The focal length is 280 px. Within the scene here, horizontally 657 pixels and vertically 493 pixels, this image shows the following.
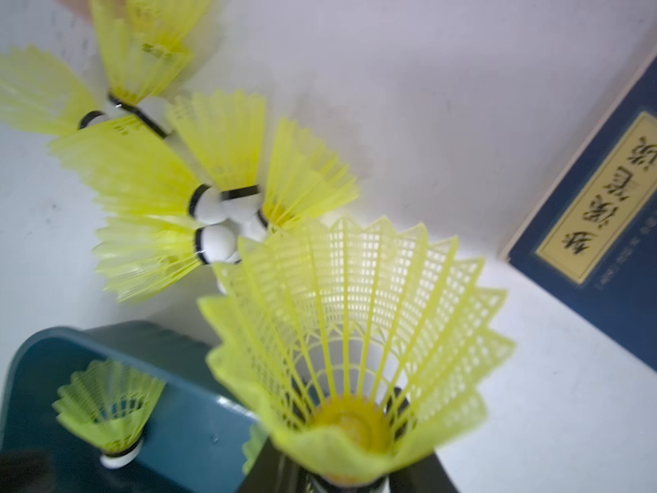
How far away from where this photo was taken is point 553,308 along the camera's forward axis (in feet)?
0.54

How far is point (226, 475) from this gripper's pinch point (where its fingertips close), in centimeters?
19.7

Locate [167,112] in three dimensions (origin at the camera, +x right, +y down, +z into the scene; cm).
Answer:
(-12.4, -9.7, 22.0)

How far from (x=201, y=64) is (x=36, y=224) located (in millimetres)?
213

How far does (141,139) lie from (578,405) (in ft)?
1.08

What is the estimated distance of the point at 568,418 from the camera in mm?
164

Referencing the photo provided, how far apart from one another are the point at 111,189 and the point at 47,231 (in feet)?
0.46

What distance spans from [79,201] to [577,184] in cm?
38.4

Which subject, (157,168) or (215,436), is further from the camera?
(215,436)

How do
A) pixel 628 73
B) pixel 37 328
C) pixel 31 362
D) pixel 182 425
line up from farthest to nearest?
1. pixel 37 328
2. pixel 182 425
3. pixel 31 362
4. pixel 628 73

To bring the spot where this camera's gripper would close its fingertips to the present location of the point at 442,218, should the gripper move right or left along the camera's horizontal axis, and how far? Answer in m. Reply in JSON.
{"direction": "right", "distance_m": 0.071}

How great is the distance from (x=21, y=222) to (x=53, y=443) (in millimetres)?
188

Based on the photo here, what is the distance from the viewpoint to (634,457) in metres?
0.16

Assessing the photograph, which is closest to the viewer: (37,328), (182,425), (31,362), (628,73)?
(628,73)

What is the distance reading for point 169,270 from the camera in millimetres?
206

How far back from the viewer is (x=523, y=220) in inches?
6.58

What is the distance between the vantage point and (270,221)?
0.19 meters

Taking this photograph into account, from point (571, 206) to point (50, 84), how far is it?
373 mm

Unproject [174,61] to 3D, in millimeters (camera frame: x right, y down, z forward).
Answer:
(-117, -132, 215)

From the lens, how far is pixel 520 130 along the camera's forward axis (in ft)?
0.55

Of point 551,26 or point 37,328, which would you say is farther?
point 37,328

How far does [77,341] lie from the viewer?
0.586ft

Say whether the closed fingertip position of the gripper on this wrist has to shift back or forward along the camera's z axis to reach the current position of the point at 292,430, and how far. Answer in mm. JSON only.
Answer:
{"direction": "back", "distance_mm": 21}

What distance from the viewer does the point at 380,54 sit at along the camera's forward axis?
0.618 ft

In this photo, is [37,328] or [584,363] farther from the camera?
[37,328]

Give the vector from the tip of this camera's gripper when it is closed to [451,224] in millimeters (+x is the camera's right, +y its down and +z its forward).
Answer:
(76, -64, 84)

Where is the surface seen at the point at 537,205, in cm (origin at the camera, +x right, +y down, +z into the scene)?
(12.9, -2.3, 16.3)
